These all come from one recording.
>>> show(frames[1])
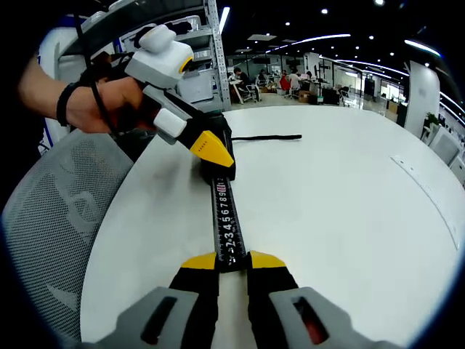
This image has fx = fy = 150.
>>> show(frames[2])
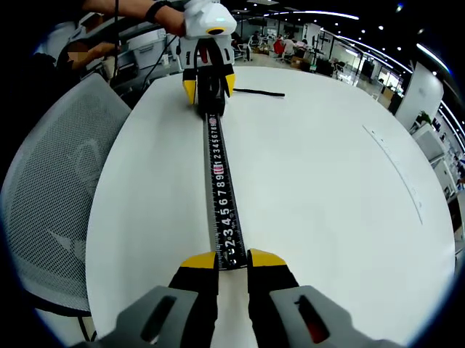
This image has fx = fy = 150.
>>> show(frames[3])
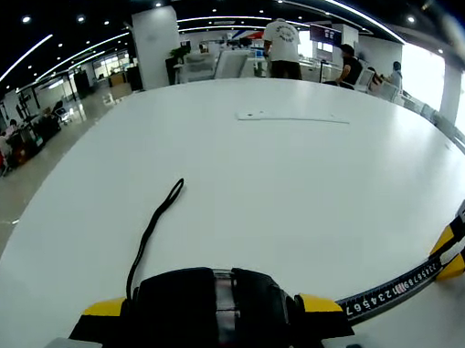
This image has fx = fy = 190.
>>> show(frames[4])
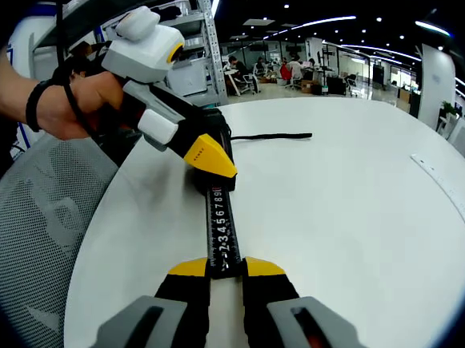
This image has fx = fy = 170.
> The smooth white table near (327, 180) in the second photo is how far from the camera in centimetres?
That's 18.2 cm.
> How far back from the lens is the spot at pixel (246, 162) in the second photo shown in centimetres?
I'd estimate 19.6 cm.
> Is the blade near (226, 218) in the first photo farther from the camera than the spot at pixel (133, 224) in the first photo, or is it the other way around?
The spot at pixel (133, 224) in the first photo is further.
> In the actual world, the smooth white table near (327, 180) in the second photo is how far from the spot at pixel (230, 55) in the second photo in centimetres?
About 26.8 cm.
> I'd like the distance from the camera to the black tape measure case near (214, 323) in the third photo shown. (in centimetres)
5.2 cm from the camera.
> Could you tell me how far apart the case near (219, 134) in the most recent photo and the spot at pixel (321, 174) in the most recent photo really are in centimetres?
I get 13.8 cm.
